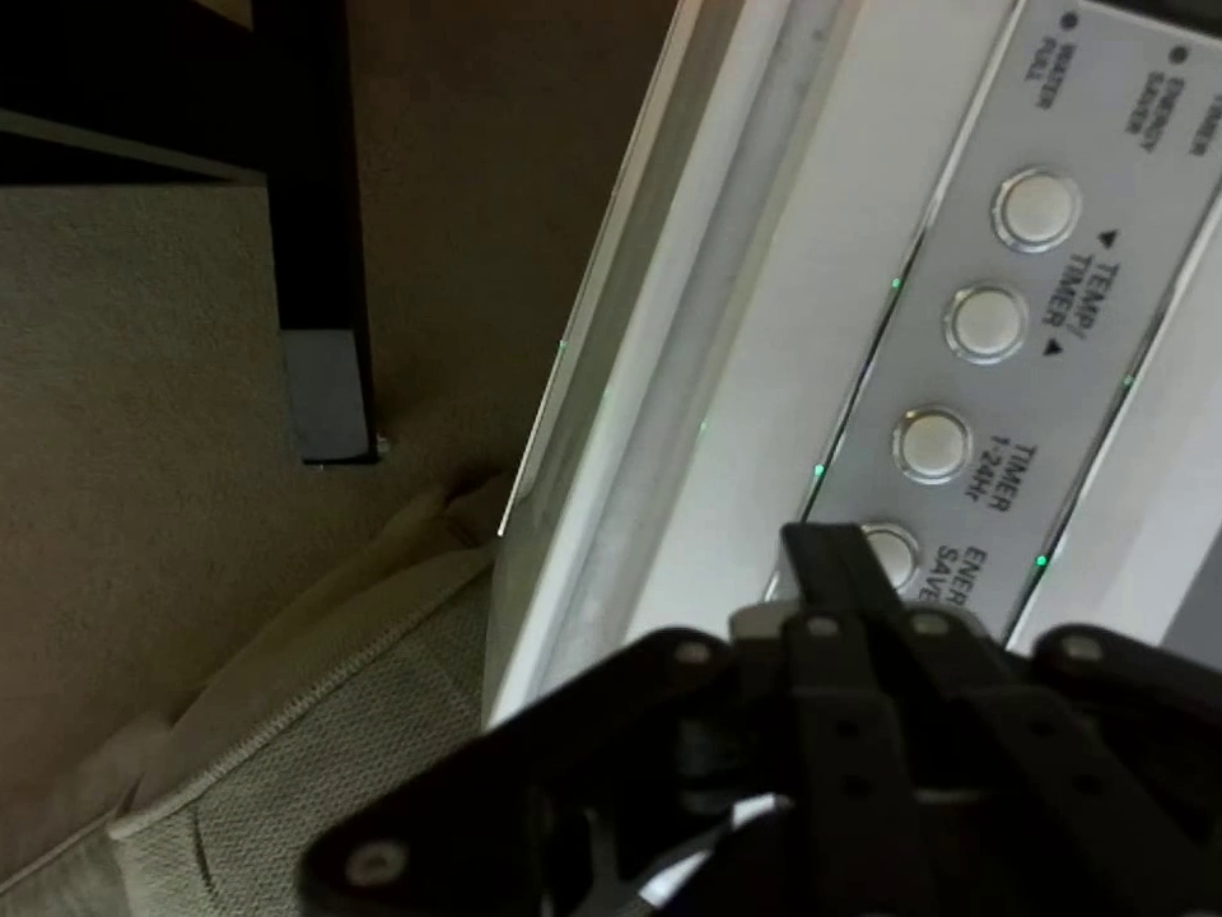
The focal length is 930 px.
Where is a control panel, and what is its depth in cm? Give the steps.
Pixel: (1006, 394)
Edge pixels: (924, 219), (1159, 323)
Size in the image = √((1159 − 924)² + (323 − 219)²) = 257 px
Real size ≈ 4.7 cm
Distance = focal length × real size ÷ size in the image = 930 × 4.7 ÷ 257 = 17.0 cm
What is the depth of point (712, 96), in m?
0.20
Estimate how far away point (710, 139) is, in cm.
19.8
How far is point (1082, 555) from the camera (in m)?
0.18
